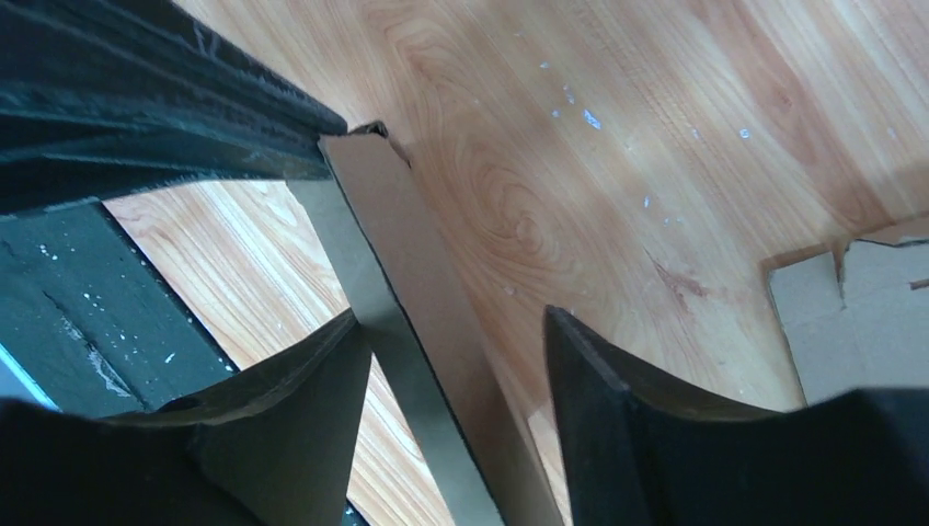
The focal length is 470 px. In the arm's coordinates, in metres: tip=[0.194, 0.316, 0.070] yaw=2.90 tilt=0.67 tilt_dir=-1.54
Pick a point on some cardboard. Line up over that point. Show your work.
Cardboard: pixel (852, 315)
Spot straight below the gripper: (440, 317)
Offset right in the image ≈ 0.144 m
Offset up in the image ≈ -0.009 m
Image right, in the arm's axes = (cos(yaw), sin(yaw)) = (cos(2.90), sin(2.90)) = (-0.971, 0.239)
Image up, in the arm's axes = (-sin(yaw), cos(yaw)) = (-0.239, -0.971)
Move = offset right * image right + offset up * image up = 0.144 * (-0.971, 0.239) + (-0.009) * (-0.239, -0.971) = (-0.138, 0.043) m
Target = tip + move = (0.194, 0.316) + (-0.138, 0.043) = (0.056, 0.359) m
Distance to move = sqrt((-0.138)^2 + 0.043^2) = 0.145 m
Lined up before moving (within 0.02 m)? 0.145 >= 0.02, so no
